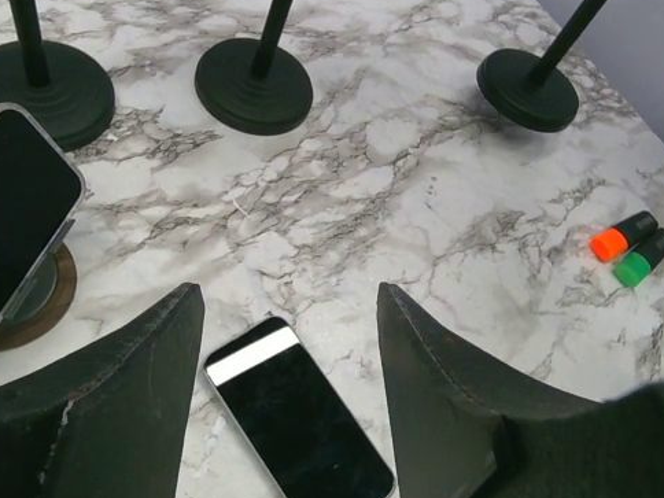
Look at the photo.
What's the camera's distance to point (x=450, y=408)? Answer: ~7.2 cm.
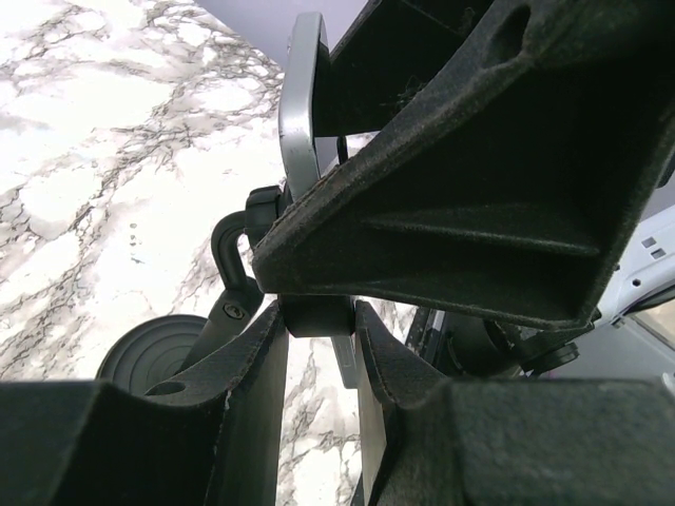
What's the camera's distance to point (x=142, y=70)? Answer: ~46.8 cm.
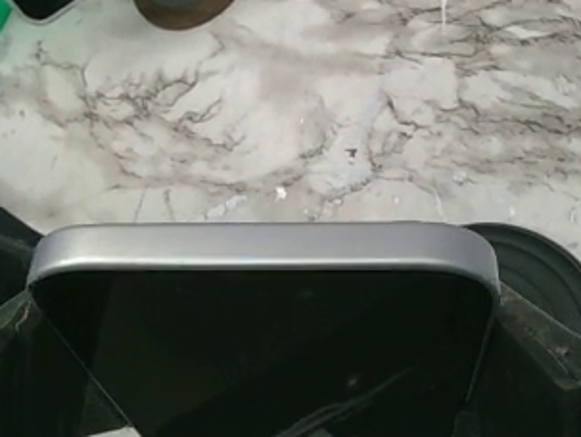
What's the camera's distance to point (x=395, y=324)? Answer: ~11.8 cm.
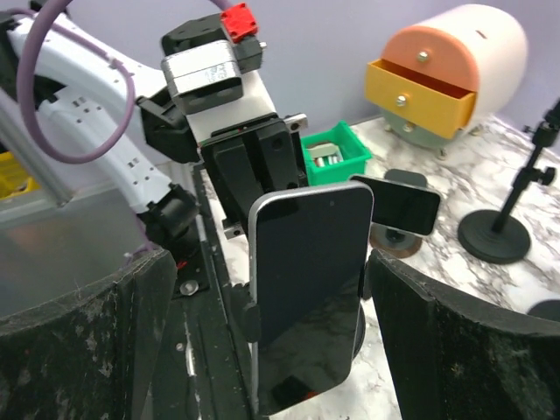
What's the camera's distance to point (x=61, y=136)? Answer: ~70.0 cm.
